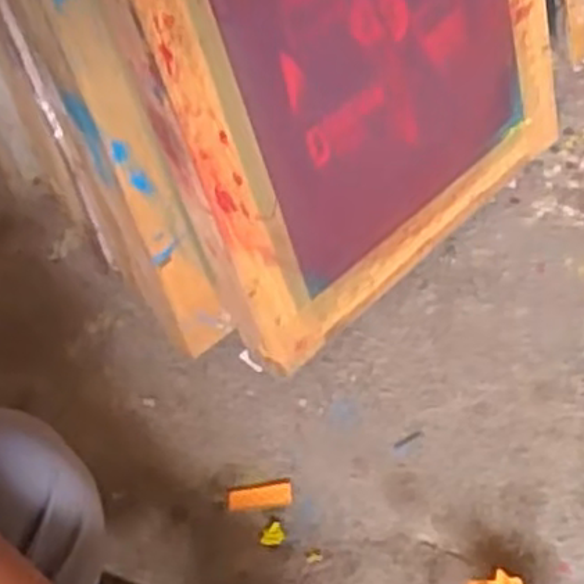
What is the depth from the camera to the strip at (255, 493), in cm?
66.4
